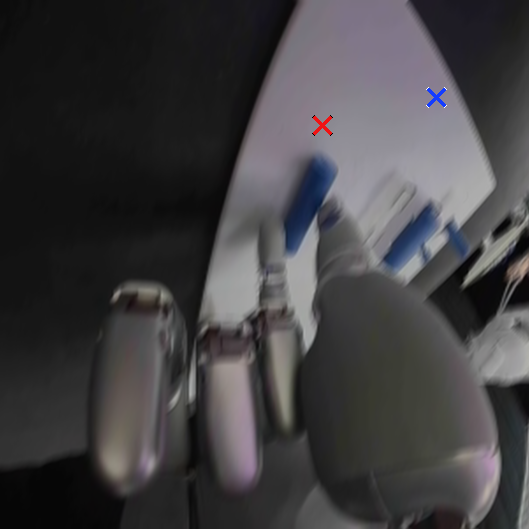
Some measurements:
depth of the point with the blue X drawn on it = 4.3 inches
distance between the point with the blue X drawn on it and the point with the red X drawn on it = 3.3 inches
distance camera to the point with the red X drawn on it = 4.1 inches
